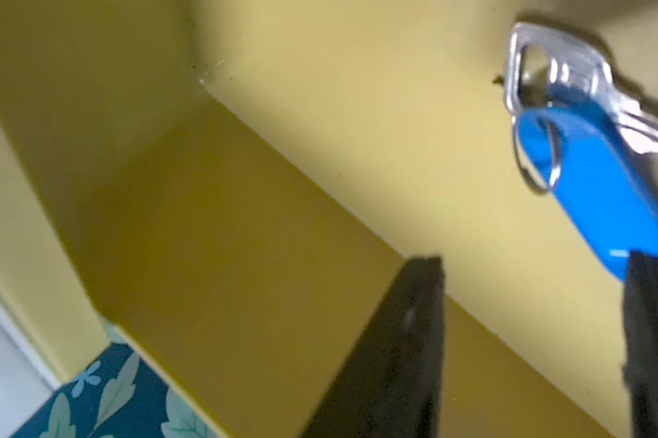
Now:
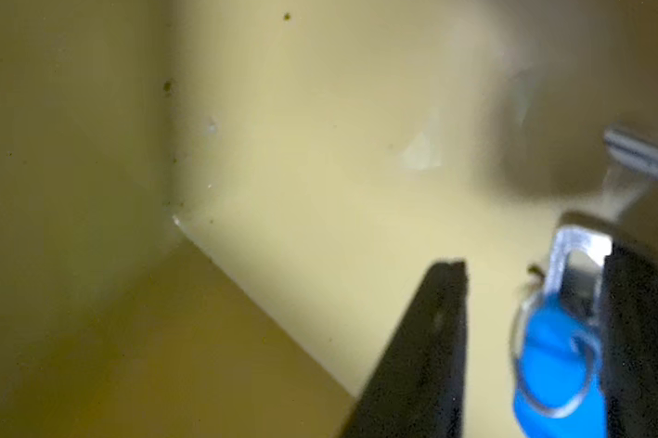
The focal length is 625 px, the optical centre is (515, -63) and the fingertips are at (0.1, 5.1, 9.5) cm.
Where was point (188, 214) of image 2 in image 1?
[211, 75]
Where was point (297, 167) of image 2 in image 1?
[300, 22]
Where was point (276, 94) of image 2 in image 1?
out of view
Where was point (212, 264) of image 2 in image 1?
[234, 124]
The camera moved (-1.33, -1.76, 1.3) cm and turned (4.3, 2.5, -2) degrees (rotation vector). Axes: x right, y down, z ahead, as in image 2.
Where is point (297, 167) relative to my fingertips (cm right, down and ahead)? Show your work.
Match in image 1: (300, 22)
Lens distortion: small
With the camera's turn undone = (300, 22) rotated by (-4.3, -2.5, 2) degrees = (262, 64)
Shift in y = 64 - 167 = -103 px
Pixels from centre = 64 - (-63) = 127 px
Depth = (focal length · move down - pixels from centre · move ahead) / shift = (625 · (-1.76) - 127 · 1.3) / (-103) = (-1100 - 165.1) / (-103) = -1265.1 / (-103) = 12.3 cm
Right of the camera ≈ -4.3 cm
Down from the camera ≈ 4.2 cm
From the fingertips = (right, down, depth) - fingertips = (-4.3, 4.2, 12.3) - (0.1, 5.1, 9.5) = (-4.4, -0.9, 2.8) cm
Would the fingertips close on that exact spot? no
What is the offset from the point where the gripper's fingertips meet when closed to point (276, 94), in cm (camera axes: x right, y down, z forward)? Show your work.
Match in image 1: out of view, so can't triangulate
Depth by eye ≈ 12.4 cm
Right of the camera ≈ -4.8 cm
Down from the camera ≈ 2.9 cm
From the fingertips = (right, down, depth) - fingertips = (-4.8, 2.9, 12.4) - (0.1, 5.1, 9.5) = (-4.9, -2.2, 2.9) cm
Would the fingertips close on that exact spot? no
